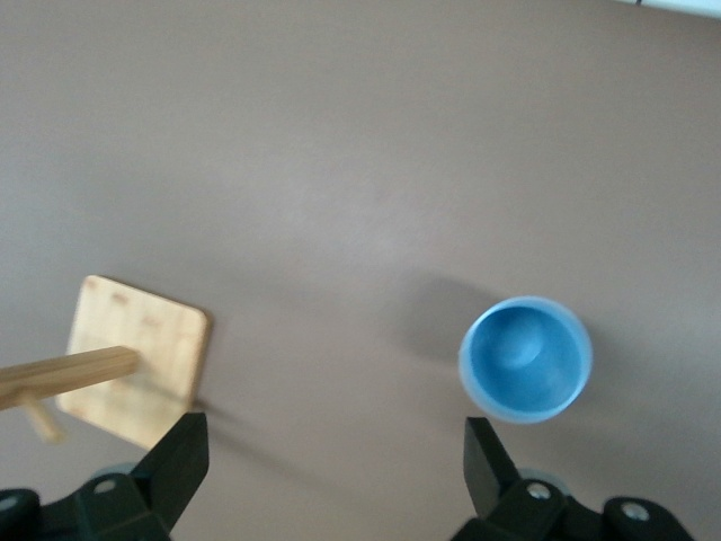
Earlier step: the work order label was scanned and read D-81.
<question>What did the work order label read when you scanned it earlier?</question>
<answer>The work order label read D-81.</answer>
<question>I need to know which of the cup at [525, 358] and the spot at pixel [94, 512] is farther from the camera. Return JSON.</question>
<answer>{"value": "cup at [525, 358]"}</answer>
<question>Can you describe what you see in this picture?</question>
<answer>A blue cup and a wooden stand with a square base and a peg sit on a plain grey surface, with two black gripper fingers at the bottom edge.</answer>
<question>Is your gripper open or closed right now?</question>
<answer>The gripper is open.</answer>
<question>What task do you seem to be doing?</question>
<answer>Probably hanging a cup on a wooden stand</answer>
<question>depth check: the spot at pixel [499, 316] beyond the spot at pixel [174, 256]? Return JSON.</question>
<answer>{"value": false}</answer>
